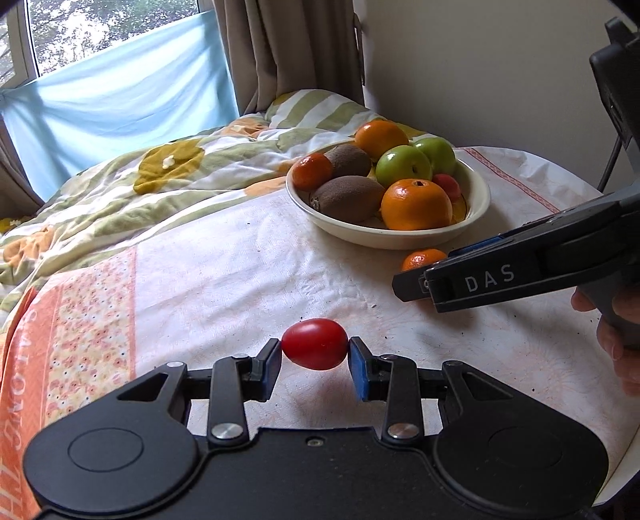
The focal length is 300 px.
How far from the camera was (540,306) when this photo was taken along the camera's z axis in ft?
0.613

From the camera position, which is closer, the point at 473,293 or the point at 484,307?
the point at 473,293

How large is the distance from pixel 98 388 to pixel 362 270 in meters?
0.230

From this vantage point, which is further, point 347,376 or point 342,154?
point 342,154

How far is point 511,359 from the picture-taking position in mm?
163

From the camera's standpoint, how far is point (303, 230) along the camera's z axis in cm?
27.4

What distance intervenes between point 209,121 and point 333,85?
0.638 meters

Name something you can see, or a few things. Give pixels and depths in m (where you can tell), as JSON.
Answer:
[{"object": "mandarin", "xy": [421, 258]}, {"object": "white cloth", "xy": [241, 288], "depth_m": 0.231}, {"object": "small red tomato", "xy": [315, 343], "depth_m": 0.141}]

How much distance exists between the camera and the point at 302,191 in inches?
10.44

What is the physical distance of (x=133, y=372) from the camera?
0.181m

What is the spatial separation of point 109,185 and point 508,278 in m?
1.131

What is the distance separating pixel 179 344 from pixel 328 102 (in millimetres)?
1053

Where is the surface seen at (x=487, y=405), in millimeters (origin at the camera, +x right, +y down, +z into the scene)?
(47, 35, 66)

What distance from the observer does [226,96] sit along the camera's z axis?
1216 mm

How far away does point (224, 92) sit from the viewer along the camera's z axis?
1.201m

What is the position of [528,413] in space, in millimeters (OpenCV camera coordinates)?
(56, 36, 58)

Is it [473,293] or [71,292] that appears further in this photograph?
[71,292]

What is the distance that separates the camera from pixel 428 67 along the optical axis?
85.7 cm
